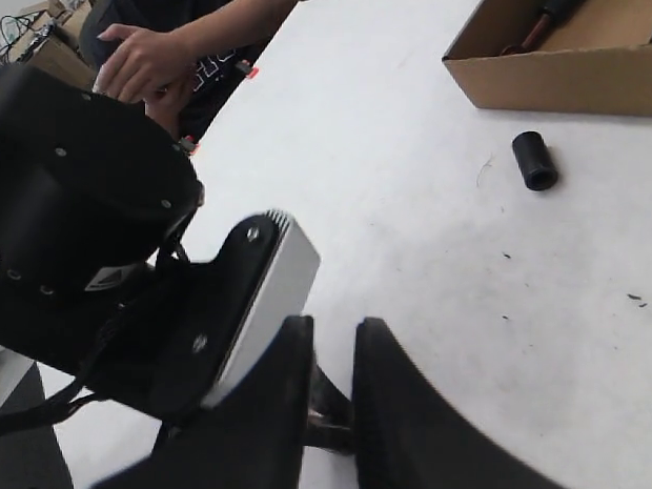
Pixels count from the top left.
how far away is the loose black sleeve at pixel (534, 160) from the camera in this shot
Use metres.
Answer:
About 0.294 metres.
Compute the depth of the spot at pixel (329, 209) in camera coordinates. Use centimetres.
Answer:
About 42.2 centimetres.
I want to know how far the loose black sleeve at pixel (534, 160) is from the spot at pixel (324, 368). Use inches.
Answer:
About 7.0 inches.
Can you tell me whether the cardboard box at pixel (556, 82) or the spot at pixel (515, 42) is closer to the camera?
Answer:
The cardboard box at pixel (556, 82).
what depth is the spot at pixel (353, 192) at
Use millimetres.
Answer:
About 413 millimetres.
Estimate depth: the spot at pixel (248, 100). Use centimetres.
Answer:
About 67.3 centimetres.
